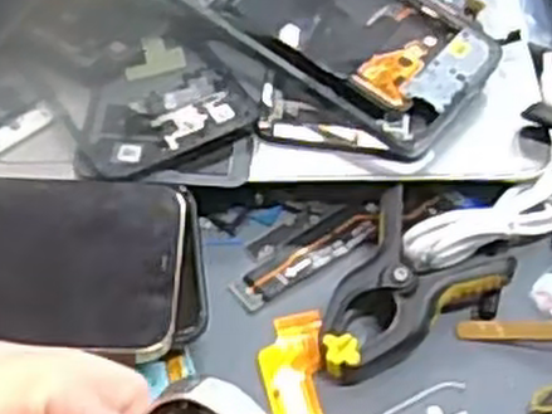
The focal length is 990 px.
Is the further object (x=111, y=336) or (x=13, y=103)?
(x=13, y=103)

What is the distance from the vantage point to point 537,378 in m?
0.374

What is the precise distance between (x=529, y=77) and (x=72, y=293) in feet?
0.745

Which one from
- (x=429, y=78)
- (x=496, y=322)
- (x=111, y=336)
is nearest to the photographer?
(x=111, y=336)

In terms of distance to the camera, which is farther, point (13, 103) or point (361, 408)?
point (13, 103)

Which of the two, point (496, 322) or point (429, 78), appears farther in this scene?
point (429, 78)

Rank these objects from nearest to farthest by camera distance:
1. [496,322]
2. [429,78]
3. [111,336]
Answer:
[111,336]
[496,322]
[429,78]

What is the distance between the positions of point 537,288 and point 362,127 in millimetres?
100

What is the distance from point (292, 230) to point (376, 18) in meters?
0.109

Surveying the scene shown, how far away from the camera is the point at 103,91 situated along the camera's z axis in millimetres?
436

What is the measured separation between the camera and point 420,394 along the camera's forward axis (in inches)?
14.68

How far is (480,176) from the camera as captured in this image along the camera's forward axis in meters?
0.424

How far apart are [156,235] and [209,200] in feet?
0.163

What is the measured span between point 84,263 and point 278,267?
82mm

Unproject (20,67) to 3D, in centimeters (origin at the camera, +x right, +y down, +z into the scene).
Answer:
(-11.0, -6.0, 44.2)

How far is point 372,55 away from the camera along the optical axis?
0.438m

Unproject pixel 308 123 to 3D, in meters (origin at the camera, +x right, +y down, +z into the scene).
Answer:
(0.014, -0.035, 0.425)

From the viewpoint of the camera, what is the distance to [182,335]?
37.2 cm

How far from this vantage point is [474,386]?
37.4 centimetres

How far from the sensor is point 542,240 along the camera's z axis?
0.414 m

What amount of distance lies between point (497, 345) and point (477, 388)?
23mm

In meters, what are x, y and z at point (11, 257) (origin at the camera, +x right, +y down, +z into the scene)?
(-0.094, 0.018, 0.363)

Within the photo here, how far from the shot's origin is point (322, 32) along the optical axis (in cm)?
44.4
